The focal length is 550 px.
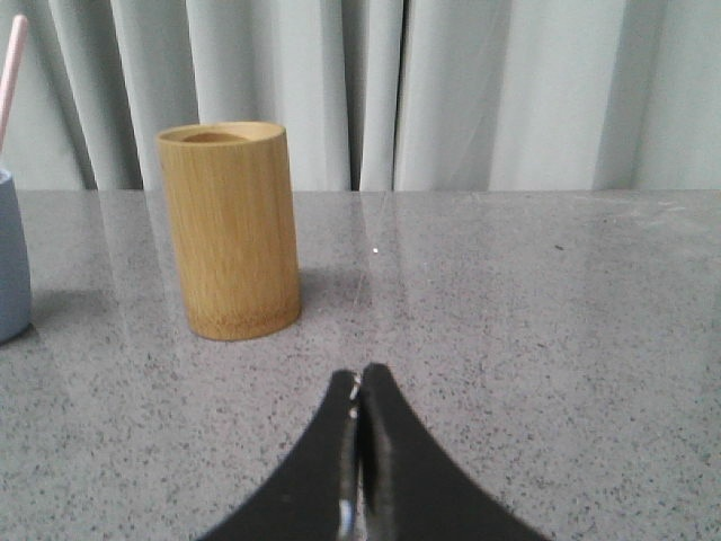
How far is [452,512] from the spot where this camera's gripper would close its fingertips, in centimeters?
5.2

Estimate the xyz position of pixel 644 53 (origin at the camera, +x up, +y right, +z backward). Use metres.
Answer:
(0.223, 0.316, -0.613)

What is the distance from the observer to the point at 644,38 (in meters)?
0.604

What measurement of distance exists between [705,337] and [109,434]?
1.142 feet

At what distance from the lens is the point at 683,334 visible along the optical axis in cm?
35.0

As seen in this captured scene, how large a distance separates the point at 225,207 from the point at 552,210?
0.390 m

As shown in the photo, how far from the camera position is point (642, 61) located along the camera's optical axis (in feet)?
2.024

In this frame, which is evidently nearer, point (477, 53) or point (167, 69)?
point (477, 53)

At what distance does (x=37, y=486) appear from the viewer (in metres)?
0.248

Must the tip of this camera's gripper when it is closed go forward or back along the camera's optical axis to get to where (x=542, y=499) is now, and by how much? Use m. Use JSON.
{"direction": "forward", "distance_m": 0.116}

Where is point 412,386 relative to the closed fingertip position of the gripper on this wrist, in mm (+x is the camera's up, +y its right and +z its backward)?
(-40, 28, -192)

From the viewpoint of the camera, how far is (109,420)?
0.288 meters

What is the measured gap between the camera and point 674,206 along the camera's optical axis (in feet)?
1.920

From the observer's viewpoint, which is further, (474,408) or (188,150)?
(188,150)

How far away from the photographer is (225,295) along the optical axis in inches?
13.50

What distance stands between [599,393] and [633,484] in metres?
0.064

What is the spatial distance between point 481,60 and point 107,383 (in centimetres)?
52.6

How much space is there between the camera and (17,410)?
0.299m

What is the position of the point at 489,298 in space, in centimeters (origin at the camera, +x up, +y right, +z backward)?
(-3.0, 9.7, -40.6)

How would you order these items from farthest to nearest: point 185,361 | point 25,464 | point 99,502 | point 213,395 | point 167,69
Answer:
point 167,69 → point 185,361 → point 213,395 → point 25,464 → point 99,502

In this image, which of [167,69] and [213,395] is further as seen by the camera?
[167,69]

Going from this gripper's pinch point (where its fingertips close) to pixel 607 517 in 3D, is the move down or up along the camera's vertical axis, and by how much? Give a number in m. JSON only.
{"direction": "down", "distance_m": 0.072}

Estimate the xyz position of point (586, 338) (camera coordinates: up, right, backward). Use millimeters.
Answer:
(-51, 144, -350)

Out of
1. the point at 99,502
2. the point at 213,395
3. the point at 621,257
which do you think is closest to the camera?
the point at 99,502

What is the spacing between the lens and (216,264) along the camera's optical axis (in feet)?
1.097

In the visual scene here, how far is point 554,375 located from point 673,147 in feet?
1.531

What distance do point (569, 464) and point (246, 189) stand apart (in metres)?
0.220
